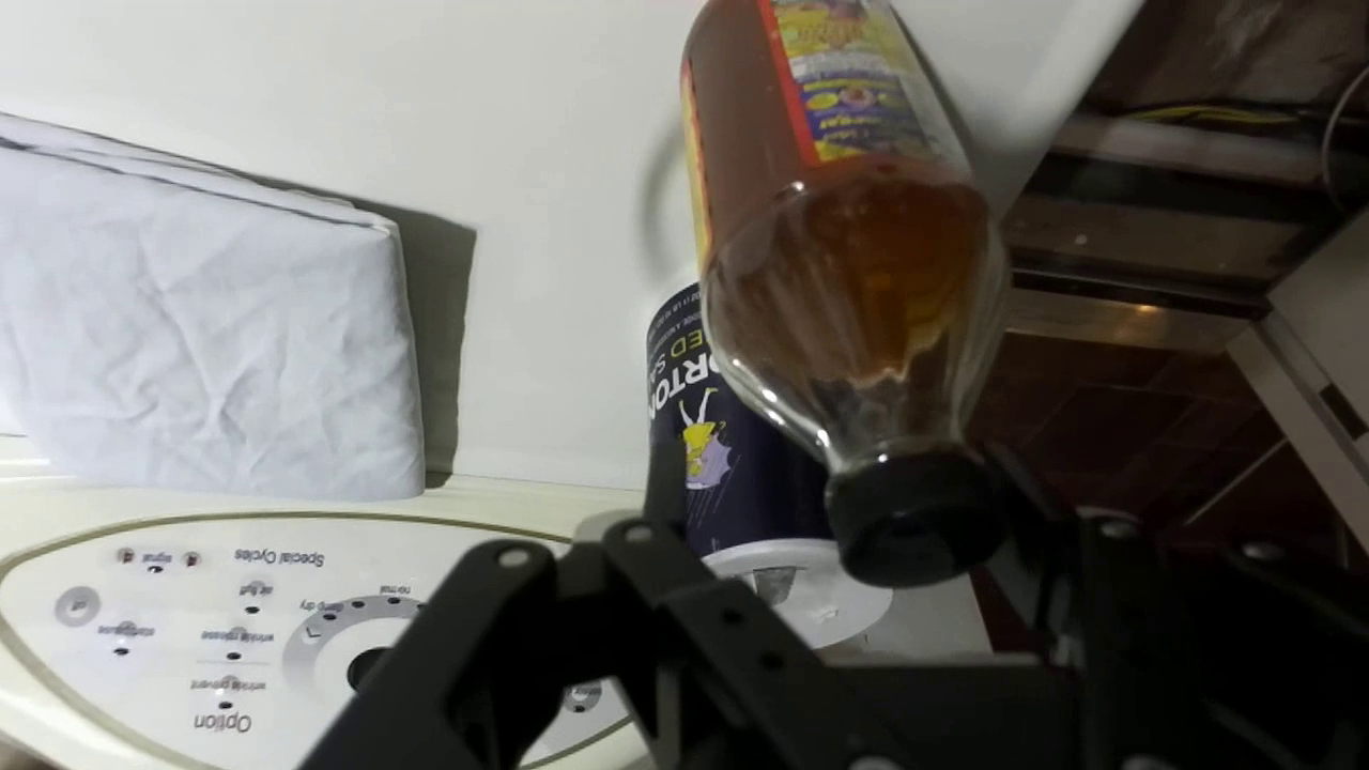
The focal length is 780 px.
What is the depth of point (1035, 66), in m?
0.272
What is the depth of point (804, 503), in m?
0.255
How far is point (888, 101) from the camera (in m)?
0.178
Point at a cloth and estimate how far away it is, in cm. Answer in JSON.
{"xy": [211, 367], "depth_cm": 32.4}
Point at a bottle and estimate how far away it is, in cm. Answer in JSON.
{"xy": [852, 265], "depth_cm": 15.6}
